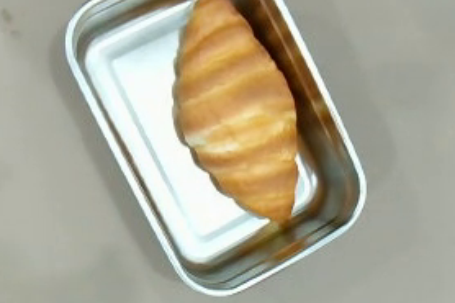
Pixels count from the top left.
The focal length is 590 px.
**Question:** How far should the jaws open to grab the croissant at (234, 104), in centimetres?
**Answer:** 7.0 cm

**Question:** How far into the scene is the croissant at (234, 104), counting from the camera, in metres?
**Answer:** 0.339 m

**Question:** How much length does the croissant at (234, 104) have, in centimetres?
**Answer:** 12.3 cm

